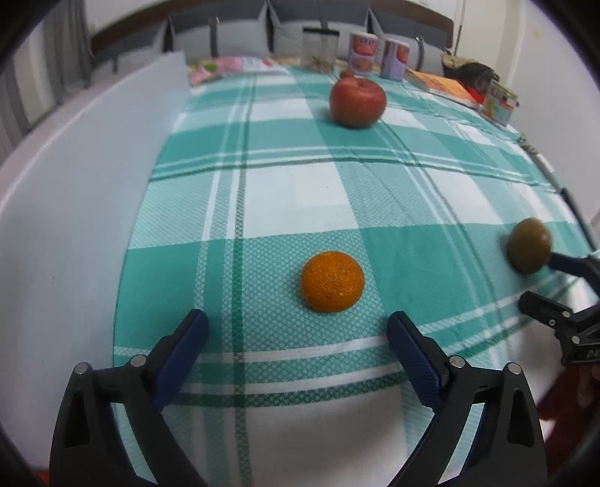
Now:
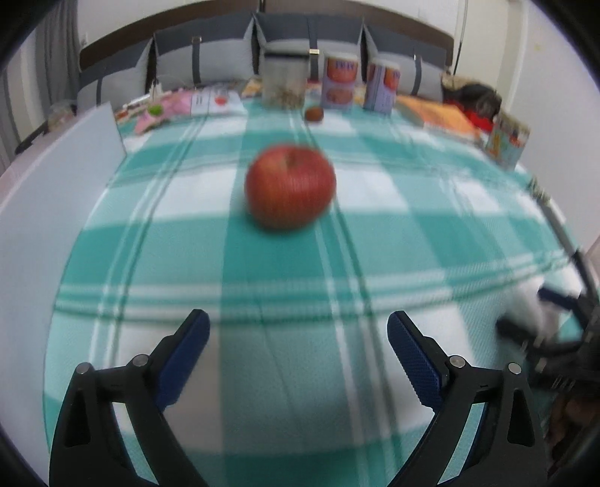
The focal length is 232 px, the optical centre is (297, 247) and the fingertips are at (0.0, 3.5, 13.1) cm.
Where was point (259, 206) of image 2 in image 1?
[346, 104]
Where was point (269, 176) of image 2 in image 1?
[352, 89]
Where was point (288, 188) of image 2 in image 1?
[365, 95]
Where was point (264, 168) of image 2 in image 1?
[348, 86]
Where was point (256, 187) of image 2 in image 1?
[345, 94]
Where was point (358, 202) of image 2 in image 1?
[395, 122]
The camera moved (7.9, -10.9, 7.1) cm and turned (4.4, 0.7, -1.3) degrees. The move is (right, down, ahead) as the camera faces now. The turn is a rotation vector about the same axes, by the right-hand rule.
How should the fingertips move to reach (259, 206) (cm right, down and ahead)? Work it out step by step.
In image 1: (346, 104)
Lens distortion: too large to triangulate
Estimated depth: about 15.4 cm
Right of the camera = (x - centre x) * depth / focal length = (259 - 297) * 15.4 / 232 = -2.5 cm
Down from the camera = (y - centre y) * depth / focal length = (206 - 247) * 15.4 / 232 = -2.7 cm
From the fingertips = (right, down, depth) - fingertips = (-2.5, -2.7, 15.4) - (0.0, 3.5, 13.1) = (-2.5, -6.2, 2.3) cm
Is that point where the fingertips would close? no
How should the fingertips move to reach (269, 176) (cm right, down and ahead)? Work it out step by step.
In image 1: (352, 89)
Lens distortion: too large to triangulate
Estimated depth: about 14.6 cm
Right of the camera: about -1.8 cm
Down from the camera: about -4.7 cm
From the fingertips = (right, down, depth) - fingertips = (-1.8, -4.7, 14.6) - (0.0, 3.5, 13.1) = (-1.8, -8.2, 1.5) cm
Is that point where the fingertips would close? no
